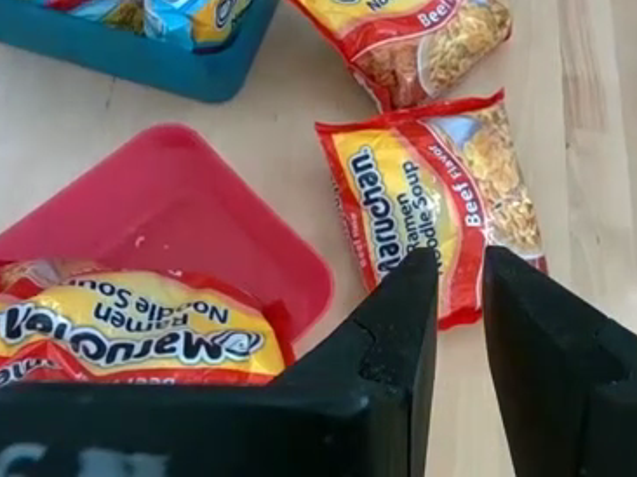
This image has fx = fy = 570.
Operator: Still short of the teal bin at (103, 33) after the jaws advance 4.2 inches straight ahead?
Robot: Yes.
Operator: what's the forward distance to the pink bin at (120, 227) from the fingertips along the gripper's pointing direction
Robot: Roughly 182 millimetres.
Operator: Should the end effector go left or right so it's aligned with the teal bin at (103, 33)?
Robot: Left.
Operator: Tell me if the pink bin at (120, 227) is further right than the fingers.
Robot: No.
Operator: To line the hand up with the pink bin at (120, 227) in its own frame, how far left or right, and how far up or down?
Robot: 166 millimetres to the left, 79 millimetres down.
